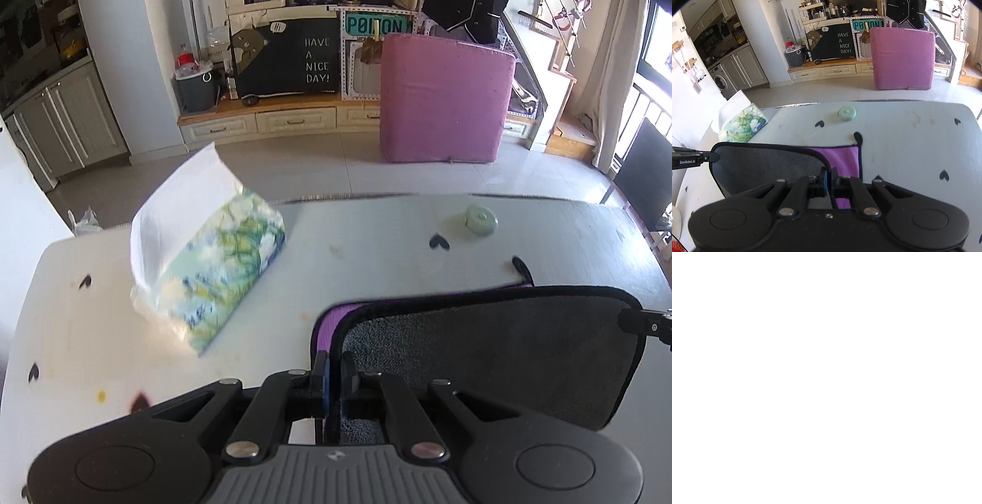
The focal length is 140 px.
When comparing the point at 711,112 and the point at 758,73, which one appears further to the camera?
the point at 758,73

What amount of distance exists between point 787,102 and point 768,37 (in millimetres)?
999

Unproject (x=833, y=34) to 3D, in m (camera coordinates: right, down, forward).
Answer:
(0.043, -1.245, 1.479)

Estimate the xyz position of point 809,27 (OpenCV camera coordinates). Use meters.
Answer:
(-0.259, -1.364, 1.451)

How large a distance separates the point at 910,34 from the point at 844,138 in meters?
1.46

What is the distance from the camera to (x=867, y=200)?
65 mm

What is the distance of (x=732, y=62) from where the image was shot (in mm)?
1870

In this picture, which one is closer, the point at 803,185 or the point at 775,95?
the point at 803,185

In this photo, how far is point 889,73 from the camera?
4.633 feet

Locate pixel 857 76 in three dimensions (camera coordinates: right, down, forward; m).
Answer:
(0.369, -0.801, 1.844)

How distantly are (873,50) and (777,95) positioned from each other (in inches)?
57.61

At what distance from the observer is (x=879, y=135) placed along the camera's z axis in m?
0.34

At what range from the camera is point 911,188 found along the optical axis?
0.807ft

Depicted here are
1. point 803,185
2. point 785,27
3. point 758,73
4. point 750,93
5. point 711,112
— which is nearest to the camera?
point 803,185

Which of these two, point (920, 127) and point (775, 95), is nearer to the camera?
point (920, 127)

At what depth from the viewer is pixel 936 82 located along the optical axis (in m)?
1.51

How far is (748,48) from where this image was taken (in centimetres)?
167.1

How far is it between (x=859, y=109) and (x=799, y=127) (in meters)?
0.18

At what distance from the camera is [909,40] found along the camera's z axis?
108.9cm

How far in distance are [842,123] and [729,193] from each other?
1.062ft

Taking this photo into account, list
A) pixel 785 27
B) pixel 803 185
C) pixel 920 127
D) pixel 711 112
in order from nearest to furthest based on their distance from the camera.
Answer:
pixel 803 185, pixel 920 127, pixel 711 112, pixel 785 27

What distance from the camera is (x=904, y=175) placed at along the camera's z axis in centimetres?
26.8

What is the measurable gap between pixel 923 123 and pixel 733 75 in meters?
2.93
